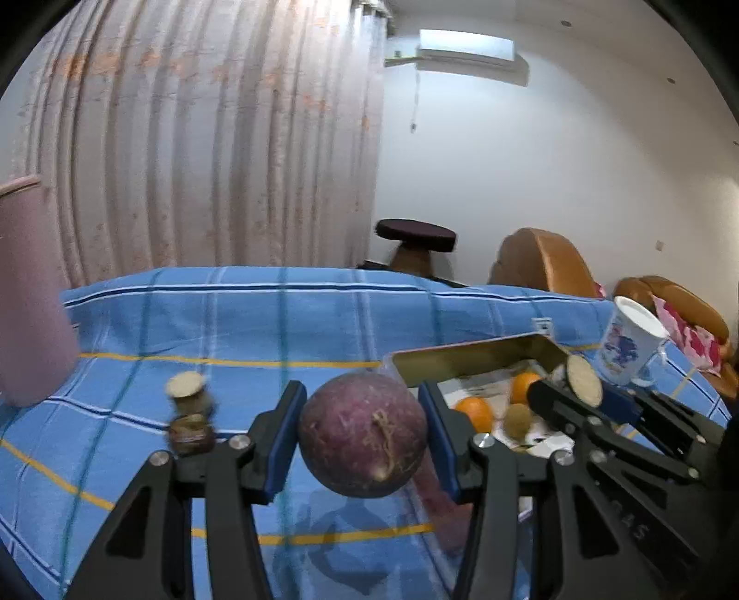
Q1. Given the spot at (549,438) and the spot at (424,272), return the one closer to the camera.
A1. That would be the spot at (549,438).

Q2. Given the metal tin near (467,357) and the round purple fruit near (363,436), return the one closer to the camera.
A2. That would be the round purple fruit.

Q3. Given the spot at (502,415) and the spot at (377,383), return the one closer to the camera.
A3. That would be the spot at (377,383).

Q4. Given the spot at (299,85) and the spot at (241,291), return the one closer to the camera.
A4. That would be the spot at (241,291).

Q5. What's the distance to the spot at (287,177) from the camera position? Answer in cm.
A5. The depth is 130.6 centimetres.

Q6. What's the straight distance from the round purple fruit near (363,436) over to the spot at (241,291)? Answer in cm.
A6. The distance is about 23.2 centimetres.

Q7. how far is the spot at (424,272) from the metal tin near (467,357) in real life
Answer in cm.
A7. About 187.4 centimetres, straight-line.

